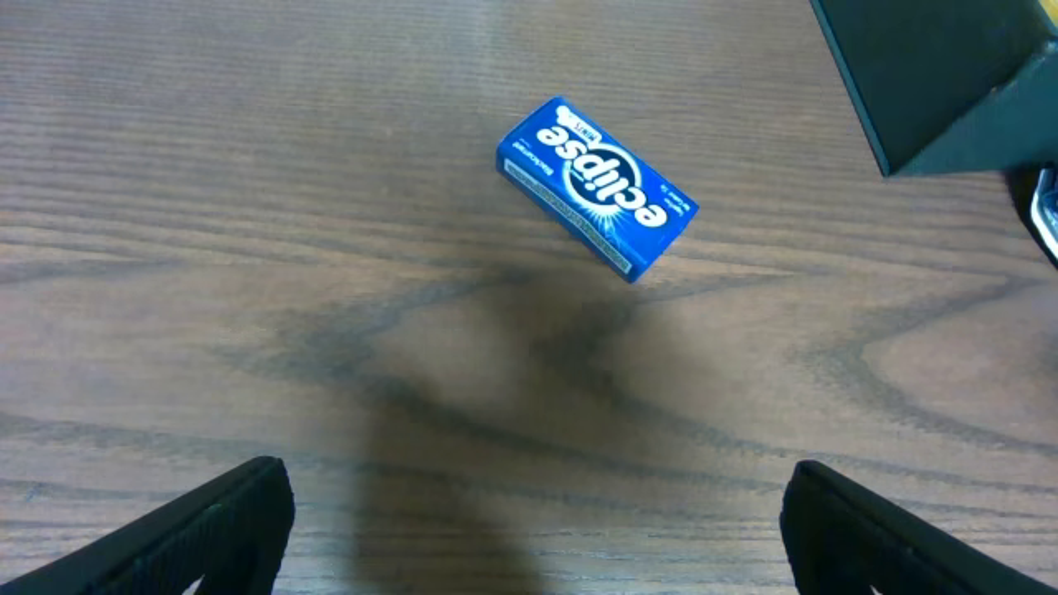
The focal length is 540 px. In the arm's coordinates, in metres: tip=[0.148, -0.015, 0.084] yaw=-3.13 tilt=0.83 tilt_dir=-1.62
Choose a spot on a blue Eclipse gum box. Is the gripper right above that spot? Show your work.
Blue Eclipse gum box: at (589, 182)
Where the gripper would land: (509, 498)
Error right in the picture ≈ 0.027 m
Error up in the picture ≈ 0.115 m
Picture right, in the arm's axes = (cos(yaw), sin(yaw)) = (cos(-3.13), sin(-3.13)) = (-1.000, -0.012)
Picture up, in the arm's axes = (-sin(yaw), cos(yaw)) = (0.012, -1.000)
Move = error right × picture right + error up × picture up = 0.027 × (-1.000, -0.012) + 0.115 × (0.012, -1.000) = (-0.026, -0.115) m
Target = tip + move = (0.148, -0.015) + (-0.026, -0.115) = (0.122, -0.130) m
Distance to move = √((-0.026)² + (-0.115)²) = 0.118 m
Lined up (within 0.02 m)? 0.118 ≥ 0.02, so no
